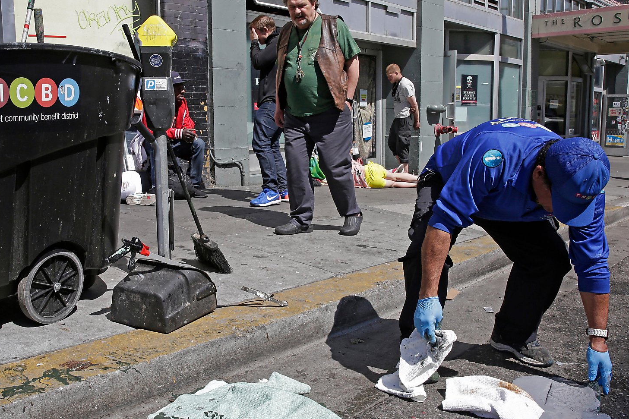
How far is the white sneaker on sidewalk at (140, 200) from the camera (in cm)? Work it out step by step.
Edge pixels: (125, 199), (155, 199)
Physical size ~ 31.5 cm
Size in the image = 155 - 125 = 30 px
Focal length ~ 660 px
Depth = focal length * physical size / size in the image = 660 * 31.5 / 30 = 693.0 cm
